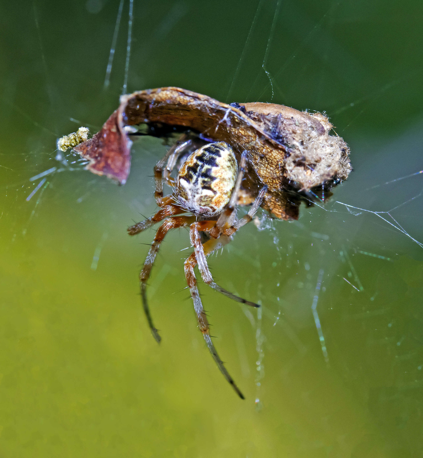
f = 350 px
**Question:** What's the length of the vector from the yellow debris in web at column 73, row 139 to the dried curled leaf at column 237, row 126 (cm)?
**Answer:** approximately 1.2 centimeters

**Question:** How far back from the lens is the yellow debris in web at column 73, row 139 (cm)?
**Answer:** approximately 2.5 centimeters

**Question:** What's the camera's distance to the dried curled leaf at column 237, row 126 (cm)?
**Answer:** approximately 2.3 centimeters

